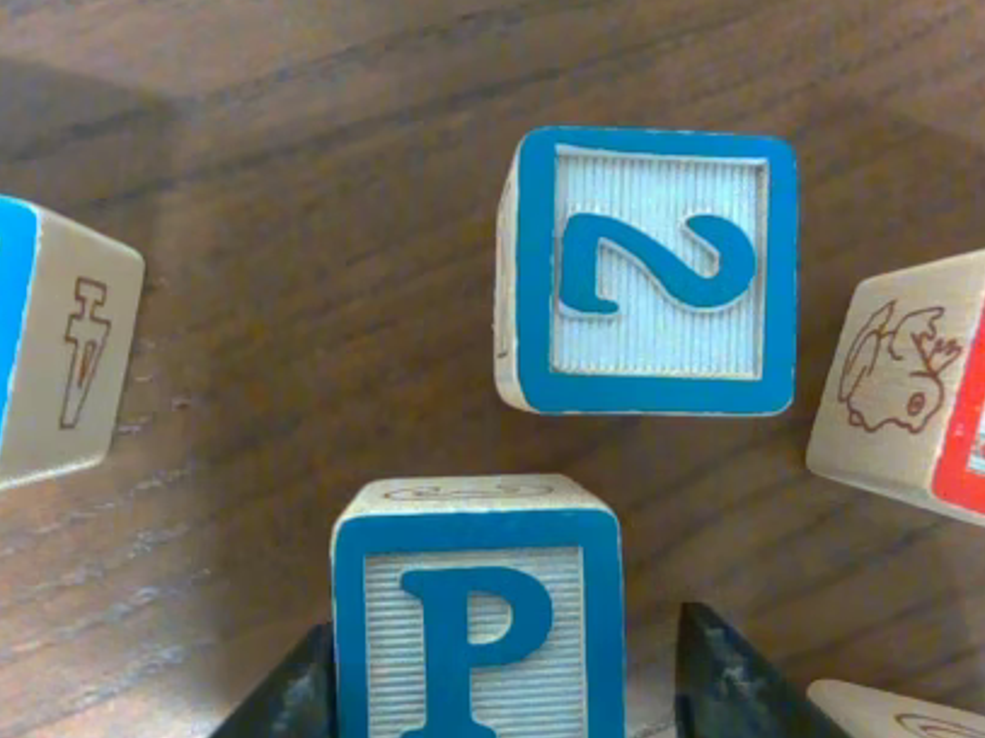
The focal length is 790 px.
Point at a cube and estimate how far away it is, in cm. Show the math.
Location: (649, 216)
Edges: (643, 412), (648, 131)
Span in the image = sqrt((648 - 643)^2 + (412 - 131)^2) = 281 px
Real span: about 3.0 cm
Distance = focal length * real span / span in the image = 790 * 3.0 / 281 = 8.4 cm
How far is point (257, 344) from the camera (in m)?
0.110
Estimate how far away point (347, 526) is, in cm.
8.0
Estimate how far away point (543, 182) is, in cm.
8.1
